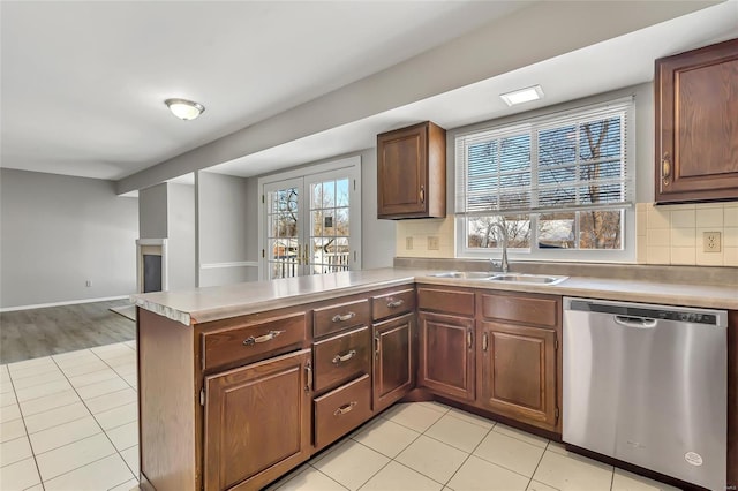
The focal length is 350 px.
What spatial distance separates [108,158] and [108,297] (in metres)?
3.32

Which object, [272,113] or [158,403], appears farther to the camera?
[272,113]

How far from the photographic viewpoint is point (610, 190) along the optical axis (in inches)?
90.8

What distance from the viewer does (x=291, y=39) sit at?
2.13 meters

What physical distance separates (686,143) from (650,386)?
3.99 feet

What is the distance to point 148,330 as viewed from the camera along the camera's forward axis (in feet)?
5.22

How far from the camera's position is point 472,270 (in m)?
2.84

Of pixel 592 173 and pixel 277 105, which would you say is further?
pixel 277 105

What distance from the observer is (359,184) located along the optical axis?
12.2ft

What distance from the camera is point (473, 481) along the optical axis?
1.68 metres

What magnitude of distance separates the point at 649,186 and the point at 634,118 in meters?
0.44

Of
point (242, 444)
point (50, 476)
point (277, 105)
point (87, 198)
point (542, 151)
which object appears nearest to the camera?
point (242, 444)

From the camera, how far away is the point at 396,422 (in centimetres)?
225

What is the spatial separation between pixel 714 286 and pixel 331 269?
3.16m

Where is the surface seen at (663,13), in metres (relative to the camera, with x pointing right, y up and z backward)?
(1.29, 1.02, -1.53)

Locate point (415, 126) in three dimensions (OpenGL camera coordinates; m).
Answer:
(0.37, 0.95, -2.78)

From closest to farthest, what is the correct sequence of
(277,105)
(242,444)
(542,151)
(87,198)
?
(242,444)
(542,151)
(277,105)
(87,198)

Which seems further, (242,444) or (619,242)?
(619,242)

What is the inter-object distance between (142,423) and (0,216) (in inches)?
263

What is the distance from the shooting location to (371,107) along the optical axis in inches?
102

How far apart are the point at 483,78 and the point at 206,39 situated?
1681 mm

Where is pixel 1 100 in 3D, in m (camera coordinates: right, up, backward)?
(-3.12, 1.23, -2.98)

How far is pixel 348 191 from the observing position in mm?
3832
